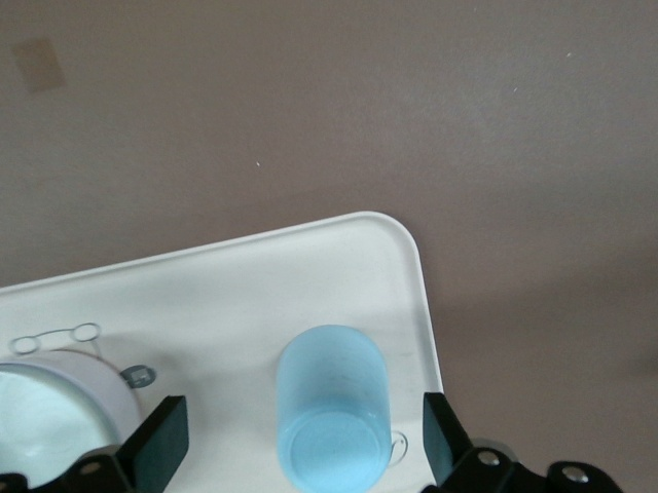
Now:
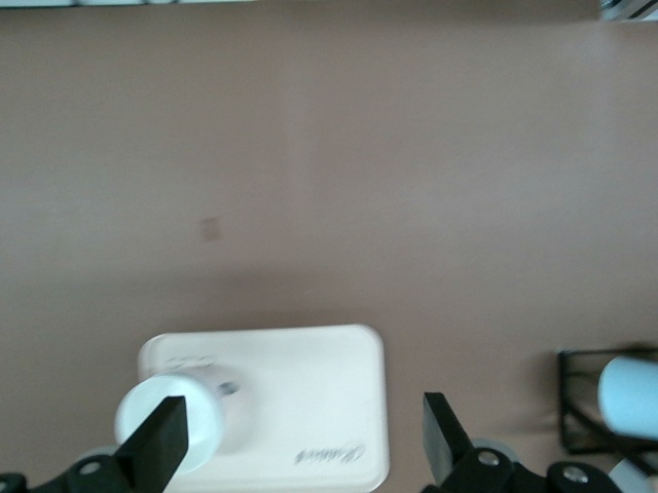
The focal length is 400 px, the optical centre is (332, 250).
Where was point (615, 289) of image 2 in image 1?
out of view
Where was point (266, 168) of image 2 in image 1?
out of view
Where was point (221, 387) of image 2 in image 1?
[124, 376]
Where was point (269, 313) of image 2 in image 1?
[192, 220]
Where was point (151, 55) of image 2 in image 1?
out of view
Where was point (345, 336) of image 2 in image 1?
[346, 241]
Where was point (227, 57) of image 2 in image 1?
out of view
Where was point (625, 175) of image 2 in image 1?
out of view
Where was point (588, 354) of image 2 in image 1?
out of view
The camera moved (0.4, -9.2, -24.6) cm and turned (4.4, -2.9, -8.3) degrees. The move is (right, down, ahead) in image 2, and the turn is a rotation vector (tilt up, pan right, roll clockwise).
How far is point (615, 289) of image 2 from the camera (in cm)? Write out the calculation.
In image 1: out of view, so can't triangulate
Depth ≈ 49.7 cm
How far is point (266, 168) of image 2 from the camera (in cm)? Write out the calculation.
In image 1: out of view, so can't triangulate
Depth ≈ 50.0 cm
